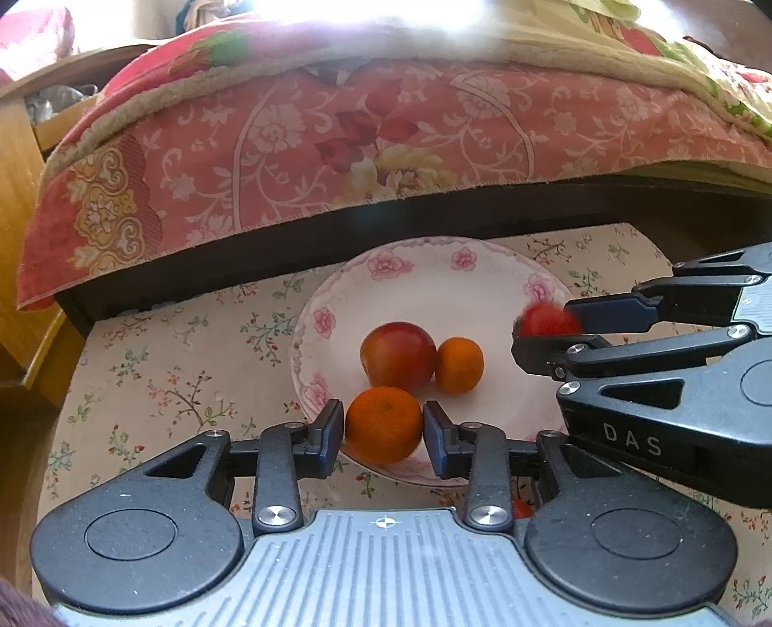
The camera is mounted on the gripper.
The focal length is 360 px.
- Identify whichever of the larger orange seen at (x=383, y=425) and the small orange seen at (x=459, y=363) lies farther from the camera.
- the small orange
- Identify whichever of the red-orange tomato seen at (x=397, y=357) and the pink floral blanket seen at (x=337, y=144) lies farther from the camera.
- the pink floral blanket
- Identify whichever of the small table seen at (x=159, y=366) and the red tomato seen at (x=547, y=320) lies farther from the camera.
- the small table
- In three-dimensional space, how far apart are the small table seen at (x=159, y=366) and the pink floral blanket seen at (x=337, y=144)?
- about 220 millimeters
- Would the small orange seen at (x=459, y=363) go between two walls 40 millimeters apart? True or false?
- true
